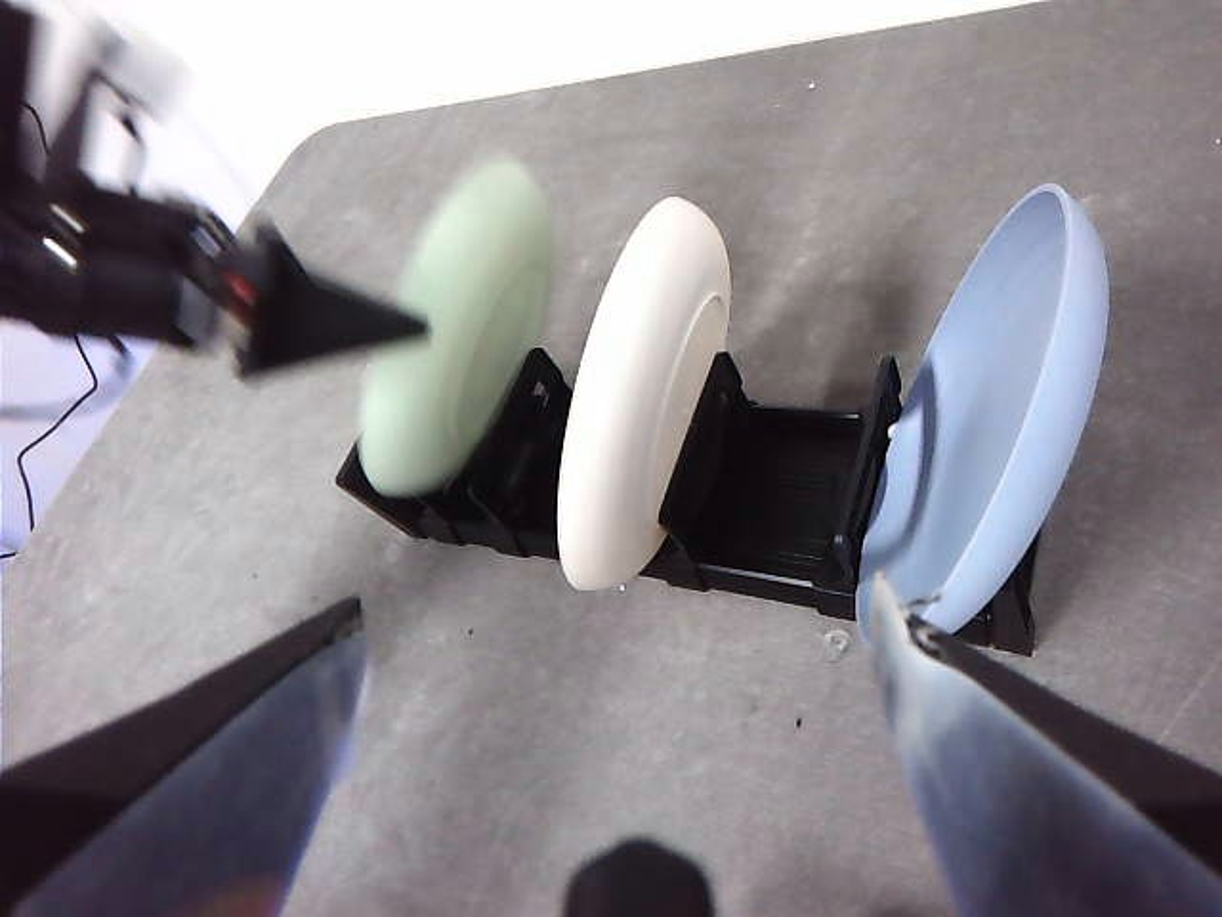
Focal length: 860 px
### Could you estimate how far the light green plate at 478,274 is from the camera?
433 mm

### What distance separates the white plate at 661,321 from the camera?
357 mm

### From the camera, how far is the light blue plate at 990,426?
376 mm

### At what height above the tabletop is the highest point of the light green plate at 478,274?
184 mm

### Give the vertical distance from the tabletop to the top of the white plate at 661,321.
186 mm

